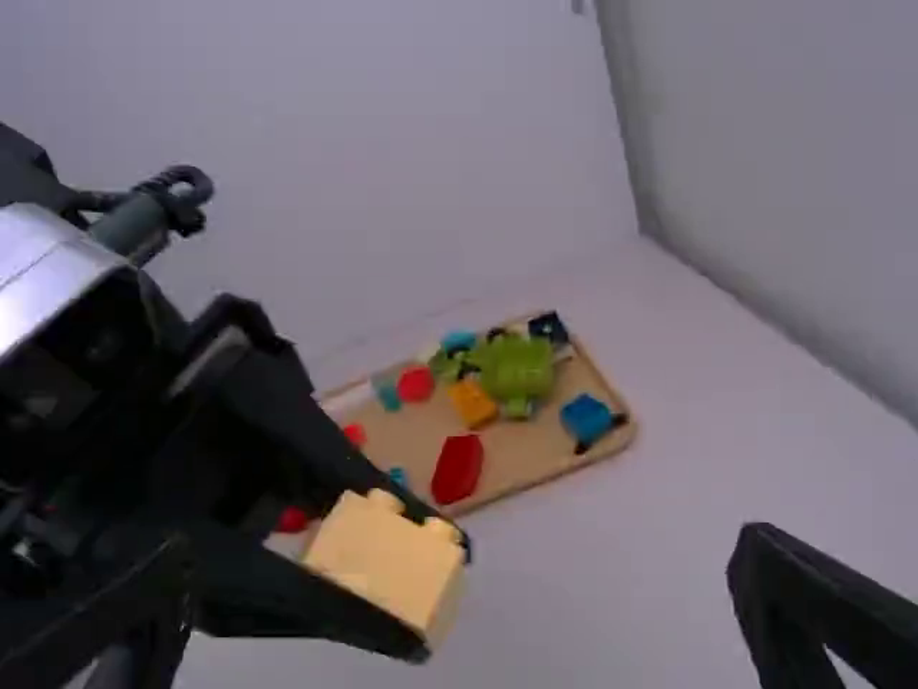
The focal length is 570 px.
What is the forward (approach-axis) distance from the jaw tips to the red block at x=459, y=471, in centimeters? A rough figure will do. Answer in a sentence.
The gripper's remaining advance to be level with the red block at x=459, y=471 is 32cm.
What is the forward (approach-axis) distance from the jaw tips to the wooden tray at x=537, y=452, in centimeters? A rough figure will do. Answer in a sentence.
The gripper's remaining advance to be level with the wooden tray at x=537, y=452 is 34cm.
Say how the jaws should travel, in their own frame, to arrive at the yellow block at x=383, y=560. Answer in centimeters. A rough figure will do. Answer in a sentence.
The fingertips will meet the yellow block at x=383, y=560 after a gripper-frame move of 2cm left, 3cm down and 2cm forward.
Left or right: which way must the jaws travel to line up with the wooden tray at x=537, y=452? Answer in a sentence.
Measured against the claw, the wooden tray at x=537, y=452 lies right.
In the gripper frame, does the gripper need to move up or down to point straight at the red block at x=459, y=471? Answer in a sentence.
To aim directly at the red block at x=459, y=471, the end effector must shift, in its own frame, down.
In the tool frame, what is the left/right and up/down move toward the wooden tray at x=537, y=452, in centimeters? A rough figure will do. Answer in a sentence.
The sideways and vertical offset from the gripper's axis to the wooden tray at x=537, y=452 is 6cm right and 23cm down.
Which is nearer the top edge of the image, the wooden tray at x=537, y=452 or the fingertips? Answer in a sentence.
The wooden tray at x=537, y=452 is nearer the top of the image than the fingertips.
